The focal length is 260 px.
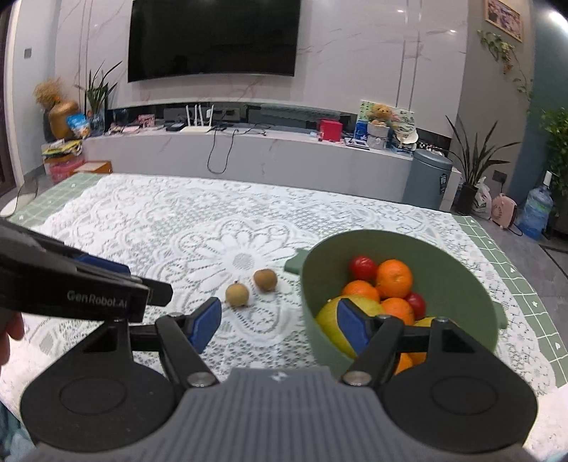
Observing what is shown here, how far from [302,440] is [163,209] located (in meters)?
0.484

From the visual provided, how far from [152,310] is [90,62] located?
2.373 meters

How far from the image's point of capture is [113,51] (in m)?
1.354

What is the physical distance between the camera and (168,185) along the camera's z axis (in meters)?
0.552

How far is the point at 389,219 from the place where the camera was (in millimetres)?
494

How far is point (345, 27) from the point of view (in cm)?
125.6

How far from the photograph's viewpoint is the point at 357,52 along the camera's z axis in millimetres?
1344

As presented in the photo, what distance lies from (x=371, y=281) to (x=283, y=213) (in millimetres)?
238

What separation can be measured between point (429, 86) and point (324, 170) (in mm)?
996

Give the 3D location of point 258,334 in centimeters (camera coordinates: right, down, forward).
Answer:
(-2.1, 9.6, 25.6)

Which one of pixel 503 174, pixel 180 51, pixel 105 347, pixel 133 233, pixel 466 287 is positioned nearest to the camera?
pixel 105 347

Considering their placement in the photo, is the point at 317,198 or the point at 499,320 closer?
the point at 499,320

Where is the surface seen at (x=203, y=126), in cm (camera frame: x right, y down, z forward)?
(-51.4, -75.4, 162.0)

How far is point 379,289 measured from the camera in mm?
269

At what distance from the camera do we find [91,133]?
157.1cm

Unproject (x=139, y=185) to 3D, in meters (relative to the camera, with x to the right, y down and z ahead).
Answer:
(-0.324, -0.124, 0.546)

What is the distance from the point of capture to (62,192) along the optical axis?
509 mm

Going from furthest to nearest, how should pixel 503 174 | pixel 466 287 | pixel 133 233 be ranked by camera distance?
pixel 503 174, pixel 133 233, pixel 466 287

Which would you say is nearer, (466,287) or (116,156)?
(466,287)

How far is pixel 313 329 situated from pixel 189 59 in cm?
182.9

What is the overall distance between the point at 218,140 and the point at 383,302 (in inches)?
59.21

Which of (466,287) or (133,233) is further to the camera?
(133,233)

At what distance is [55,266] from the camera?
75mm
